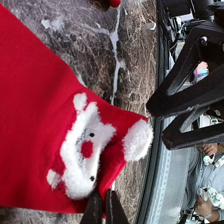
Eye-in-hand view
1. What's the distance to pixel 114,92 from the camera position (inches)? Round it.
5
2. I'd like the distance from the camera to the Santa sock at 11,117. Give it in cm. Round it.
6
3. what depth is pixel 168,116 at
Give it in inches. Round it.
4
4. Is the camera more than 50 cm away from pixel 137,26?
no
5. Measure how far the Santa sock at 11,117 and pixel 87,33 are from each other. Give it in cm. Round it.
8
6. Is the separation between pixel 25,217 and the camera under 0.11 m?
yes
